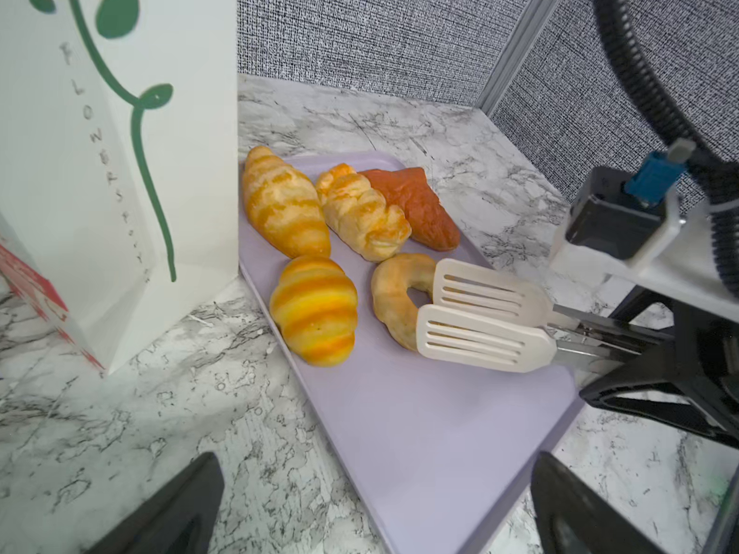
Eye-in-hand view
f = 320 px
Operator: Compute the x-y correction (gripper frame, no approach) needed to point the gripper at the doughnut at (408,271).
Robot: right: 3.8 centimetres / down: 3.6 centimetres
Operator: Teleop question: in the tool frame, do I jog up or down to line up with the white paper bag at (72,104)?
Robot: up
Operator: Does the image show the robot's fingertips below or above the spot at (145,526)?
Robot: above
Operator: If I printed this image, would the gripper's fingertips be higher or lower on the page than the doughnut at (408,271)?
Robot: lower
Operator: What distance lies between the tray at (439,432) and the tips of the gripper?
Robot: 17.9 centimetres
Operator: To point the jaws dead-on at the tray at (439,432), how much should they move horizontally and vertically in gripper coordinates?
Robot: right: 5.6 centimetres / down: 12.3 centimetres
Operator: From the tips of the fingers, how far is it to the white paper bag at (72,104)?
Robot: 16.0 centimetres
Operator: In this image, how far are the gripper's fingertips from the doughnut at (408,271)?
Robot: 22.7 centimetres
